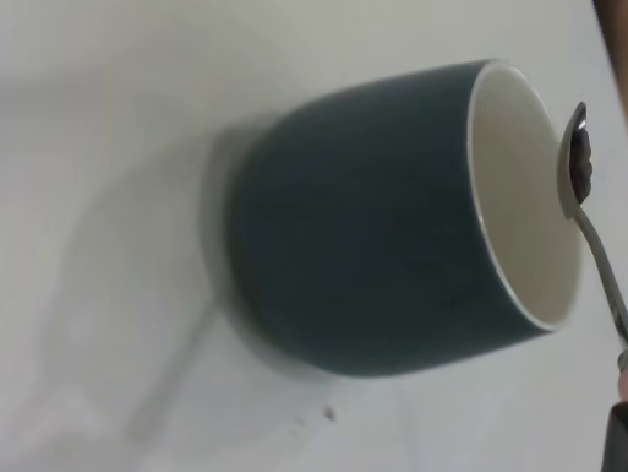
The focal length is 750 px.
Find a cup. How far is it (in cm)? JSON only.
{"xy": [400, 239], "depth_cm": 19.8}
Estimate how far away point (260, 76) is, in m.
0.265
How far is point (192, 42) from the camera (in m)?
0.240
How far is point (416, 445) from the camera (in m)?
0.307
